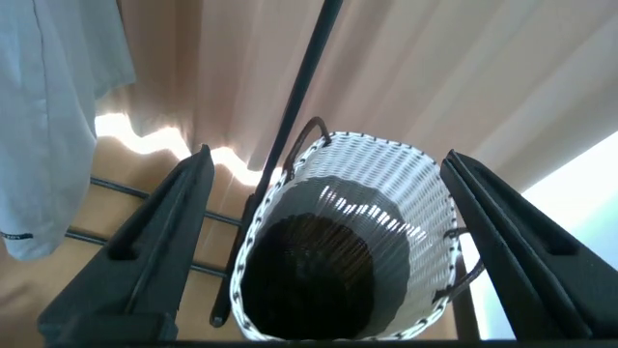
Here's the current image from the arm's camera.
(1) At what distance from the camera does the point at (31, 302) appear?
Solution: 64.1cm from the camera.
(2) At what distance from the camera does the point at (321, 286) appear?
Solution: 89.7cm from the camera.
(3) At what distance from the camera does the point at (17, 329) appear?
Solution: 61.3cm from the camera.
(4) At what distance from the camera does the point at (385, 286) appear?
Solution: 72.7cm from the camera.
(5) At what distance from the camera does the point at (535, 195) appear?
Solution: 85.2cm from the camera.
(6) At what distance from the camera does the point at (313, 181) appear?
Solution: 75.7cm from the camera.
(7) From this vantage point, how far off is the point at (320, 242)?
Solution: 92.7cm.
